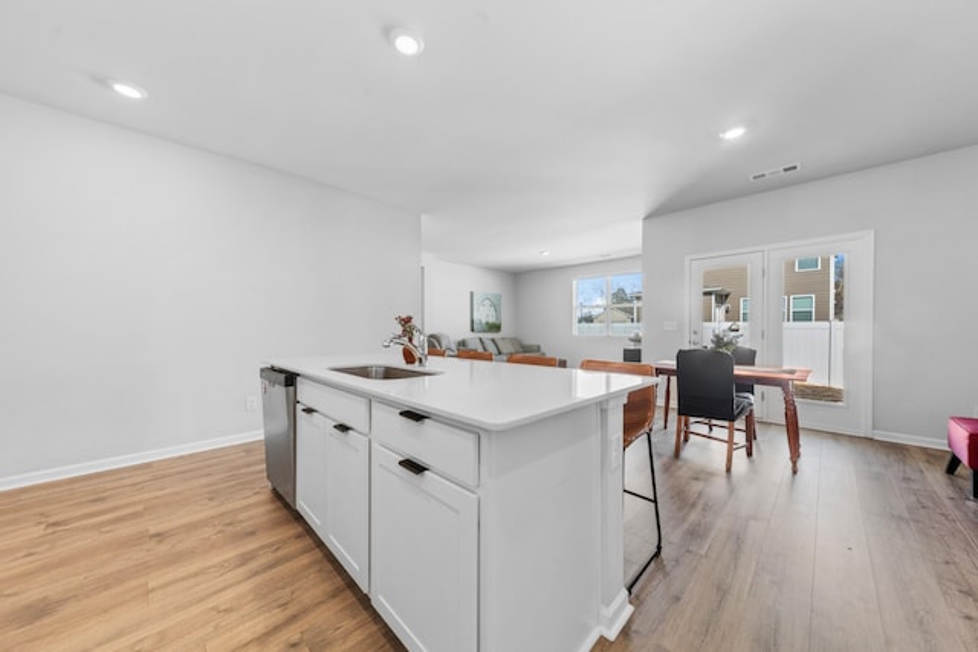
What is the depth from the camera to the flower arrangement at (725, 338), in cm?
310.5
